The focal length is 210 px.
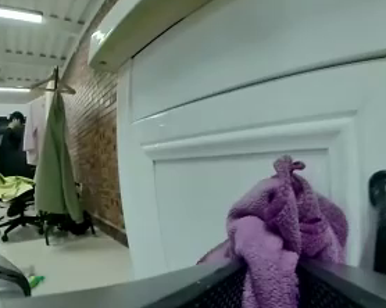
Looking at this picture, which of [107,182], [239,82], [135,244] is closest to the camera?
[239,82]

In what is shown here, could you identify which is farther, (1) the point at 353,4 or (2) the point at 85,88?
(2) the point at 85,88

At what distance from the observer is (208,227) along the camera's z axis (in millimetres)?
179

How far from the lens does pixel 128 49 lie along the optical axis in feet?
0.87

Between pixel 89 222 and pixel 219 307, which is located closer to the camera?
pixel 219 307

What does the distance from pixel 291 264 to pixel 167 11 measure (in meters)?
0.23

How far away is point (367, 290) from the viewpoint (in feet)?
0.16

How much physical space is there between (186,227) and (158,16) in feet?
0.68

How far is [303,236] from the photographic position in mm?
87

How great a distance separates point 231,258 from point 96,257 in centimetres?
168.4

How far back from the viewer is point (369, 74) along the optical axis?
3.07 inches

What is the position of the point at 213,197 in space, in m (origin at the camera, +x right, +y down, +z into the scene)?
(0.016, 0.036, 0.174)

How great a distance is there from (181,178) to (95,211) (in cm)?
235.8

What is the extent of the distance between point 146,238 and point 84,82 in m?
2.71

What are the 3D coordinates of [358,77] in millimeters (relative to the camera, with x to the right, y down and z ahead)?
(83, -43, 83)

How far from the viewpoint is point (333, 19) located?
90mm

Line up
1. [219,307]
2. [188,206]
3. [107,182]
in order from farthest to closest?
[107,182] > [188,206] > [219,307]

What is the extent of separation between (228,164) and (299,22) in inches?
4.41

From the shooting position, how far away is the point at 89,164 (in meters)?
2.25

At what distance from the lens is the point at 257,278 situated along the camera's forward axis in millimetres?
82

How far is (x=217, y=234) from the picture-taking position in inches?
6.79

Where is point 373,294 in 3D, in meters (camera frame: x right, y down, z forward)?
(0.056, 0.050, 0.044)
